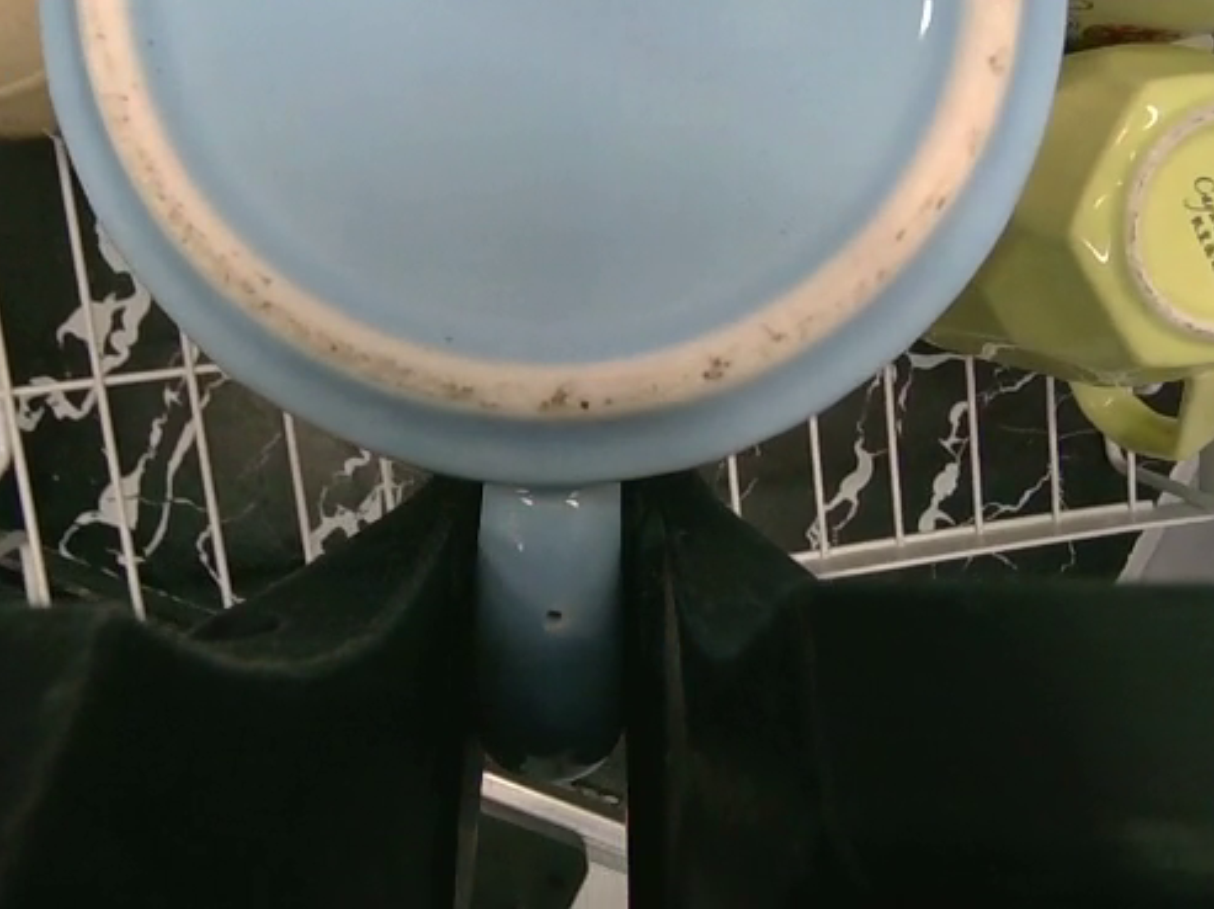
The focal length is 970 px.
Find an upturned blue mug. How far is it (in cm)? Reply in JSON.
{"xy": [547, 52], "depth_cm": 9.3}
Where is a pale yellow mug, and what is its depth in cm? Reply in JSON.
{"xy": [1163, 225], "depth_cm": 19.0}
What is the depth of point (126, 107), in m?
0.089
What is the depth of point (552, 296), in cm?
9.2
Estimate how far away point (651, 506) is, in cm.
10.4
